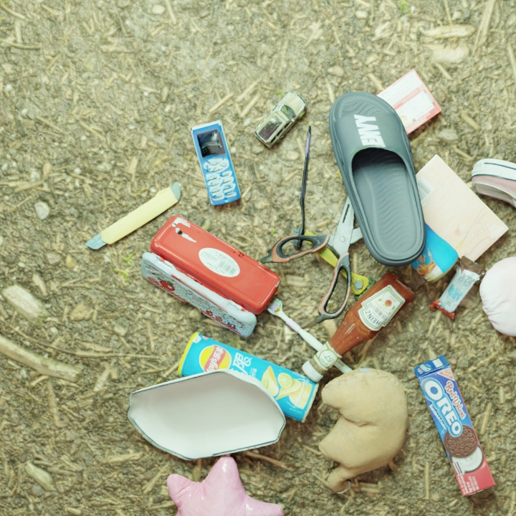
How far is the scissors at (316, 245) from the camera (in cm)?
99.7
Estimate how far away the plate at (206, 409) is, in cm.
101.2
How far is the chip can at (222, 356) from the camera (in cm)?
102.7
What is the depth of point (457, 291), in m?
0.990
